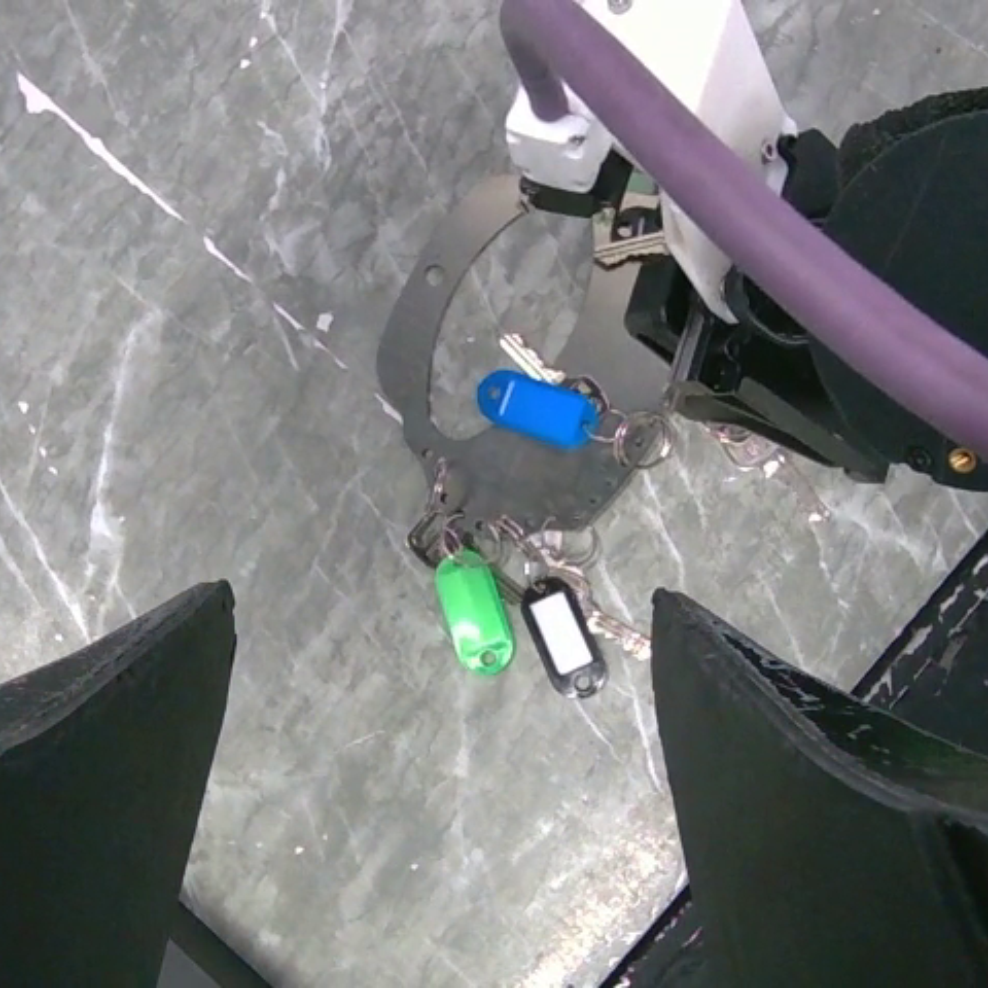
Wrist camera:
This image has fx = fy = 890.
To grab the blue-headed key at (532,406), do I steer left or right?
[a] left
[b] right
[b]
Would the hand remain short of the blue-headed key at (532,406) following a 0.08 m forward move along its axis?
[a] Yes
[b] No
[a]
